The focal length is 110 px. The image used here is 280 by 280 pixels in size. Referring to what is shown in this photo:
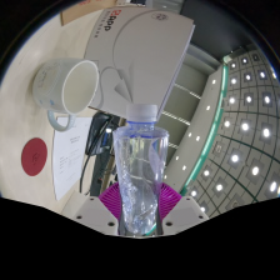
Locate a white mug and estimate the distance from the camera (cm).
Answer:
[70,90], 14.2 cm

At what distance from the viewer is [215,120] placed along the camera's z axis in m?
2.81

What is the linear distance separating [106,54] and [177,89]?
4950 millimetres

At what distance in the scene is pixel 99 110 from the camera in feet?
1.43

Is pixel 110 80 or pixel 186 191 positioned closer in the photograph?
pixel 110 80

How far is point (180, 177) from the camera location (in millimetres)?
3811

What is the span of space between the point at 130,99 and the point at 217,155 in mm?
2975

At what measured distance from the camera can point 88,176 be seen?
1.874 feet

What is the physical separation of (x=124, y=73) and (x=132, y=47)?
6.0cm

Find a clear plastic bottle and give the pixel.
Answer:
(141,175)

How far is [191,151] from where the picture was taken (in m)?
3.77

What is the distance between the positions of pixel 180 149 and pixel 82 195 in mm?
4973

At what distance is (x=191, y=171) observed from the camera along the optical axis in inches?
127.23

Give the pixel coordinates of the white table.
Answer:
(21,109)

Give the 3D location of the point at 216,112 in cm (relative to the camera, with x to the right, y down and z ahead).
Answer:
(242.7, -83.7, 277.4)

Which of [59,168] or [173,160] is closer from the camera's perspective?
[59,168]

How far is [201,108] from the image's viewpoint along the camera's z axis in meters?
3.97

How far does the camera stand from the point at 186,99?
445.1 cm

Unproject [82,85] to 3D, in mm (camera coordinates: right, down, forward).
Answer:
(-101, -92, 150)

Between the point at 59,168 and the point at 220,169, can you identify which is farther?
the point at 220,169
